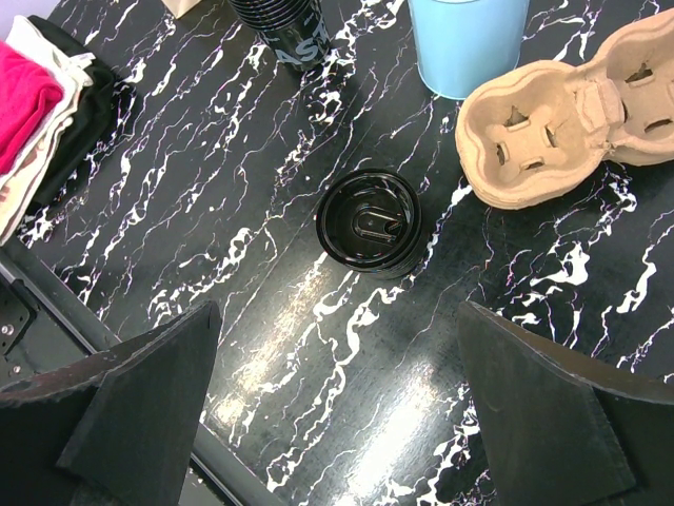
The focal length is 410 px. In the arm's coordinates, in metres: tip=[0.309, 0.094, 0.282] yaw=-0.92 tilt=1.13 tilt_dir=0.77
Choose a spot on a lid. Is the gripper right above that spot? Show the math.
Lid: at (369, 218)
Where the gripper would land: (411, 342)
Offset right in the picture ≈ -0.024 m
Offset up in the picture ≈ 0.104 m
Picture right, in the arm's axes = (cos(yaw), sin(yaw)) = (cos(-0.92), sin(-0.92)) = (0.606, -0.796)
Picture up, in the arm's axes = (-sin(yaw), cos(yaw)) = (0.796, 0.606)
Move = offset right * picture right + offset up * picture up = -0.024 * (0.606, -0.796) + 0.104 * (0.796, 0.606) = (0.068, 0.082) m
Target = tip + move = (0.309, 0.094) + (0.068, 0.082) = (0.377, 0.176) m
Length of the move = sqrt(0.068^2 + 0.082^2) = 0.107 m
Lined up (within 0.02 m)? 0.107 >= 0.02, so no
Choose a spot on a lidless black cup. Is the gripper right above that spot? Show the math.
Lidless black cup: at (293, 31)
Where the gripper would land: (411, 342)
Offset right in the picture ≈ -0.095 m
Offset up in the picture ≈ 0.311 m
Picture right, in the arm's axes = (cos(yaw), sin(yaw)) = (cos(-0.92), sin(-0.92)) = (0.606, -0.796)
Picture up, in the arm's axes = (-sin(yaw), cos(yaw)) = (0.796, 0.606)
Move = offset right * picture right + offset up * picture up = -0.095 * (0.606, -0.796) + 0.311 * (0.796, 0.606) = (0.190, 0.264) m
Target = tip + move = (0.309, 0.094) + (0.190, 0.264) = (0.499, 0.358) m
Length of the move = sqrt(0.190^2 + 0.264^2) = 0.325 m
Lined up (within 0.02 m)? 0.325 >= 0.02, so no
